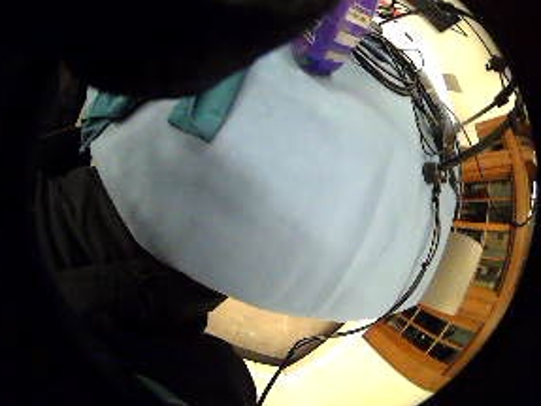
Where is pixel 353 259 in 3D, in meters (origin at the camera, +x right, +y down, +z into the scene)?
(0.087, 0.062, 0.132)

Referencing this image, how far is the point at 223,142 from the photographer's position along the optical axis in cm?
10.5

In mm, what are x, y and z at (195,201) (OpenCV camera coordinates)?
(-59, -1, 104)

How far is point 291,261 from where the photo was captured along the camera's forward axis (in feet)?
0.39

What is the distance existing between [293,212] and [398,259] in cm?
17.7

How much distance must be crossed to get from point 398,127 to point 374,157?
8.5 cm

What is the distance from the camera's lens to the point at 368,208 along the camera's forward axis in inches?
5.11

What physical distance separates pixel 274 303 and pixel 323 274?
0.05 metres

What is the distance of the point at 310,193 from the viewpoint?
120 millimetres

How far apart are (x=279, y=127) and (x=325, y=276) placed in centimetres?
14.6

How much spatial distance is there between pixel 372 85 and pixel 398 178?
137mm

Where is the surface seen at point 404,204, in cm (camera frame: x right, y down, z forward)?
(17.5, 0.7, 14.0)

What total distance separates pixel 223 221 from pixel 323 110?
0.14 meters

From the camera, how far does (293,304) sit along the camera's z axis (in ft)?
0.39

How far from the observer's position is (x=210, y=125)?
3.58 inches

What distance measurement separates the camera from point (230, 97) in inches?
3.56

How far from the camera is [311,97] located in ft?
0.39

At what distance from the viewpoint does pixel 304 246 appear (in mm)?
120
